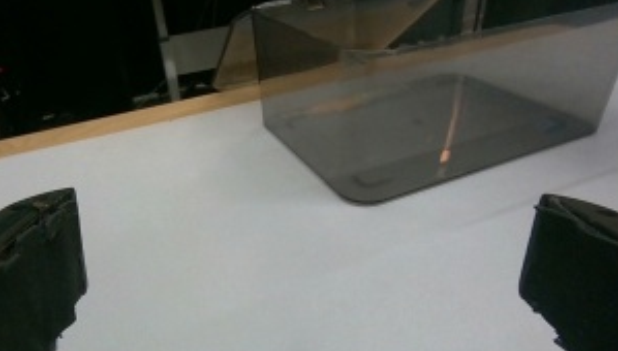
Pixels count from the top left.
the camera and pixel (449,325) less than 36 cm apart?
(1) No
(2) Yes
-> (2)
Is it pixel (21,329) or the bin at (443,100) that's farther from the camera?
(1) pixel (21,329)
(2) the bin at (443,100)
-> (2)
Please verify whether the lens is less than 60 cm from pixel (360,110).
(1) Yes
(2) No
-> (1)
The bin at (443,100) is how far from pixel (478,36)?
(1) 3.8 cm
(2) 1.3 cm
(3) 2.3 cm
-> (1)
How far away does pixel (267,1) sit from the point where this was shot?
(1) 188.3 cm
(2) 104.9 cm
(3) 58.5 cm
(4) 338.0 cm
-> (1)
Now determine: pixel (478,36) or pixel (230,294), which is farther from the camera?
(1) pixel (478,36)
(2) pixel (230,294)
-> (1)
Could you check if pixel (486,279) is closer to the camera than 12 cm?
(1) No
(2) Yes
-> (1)
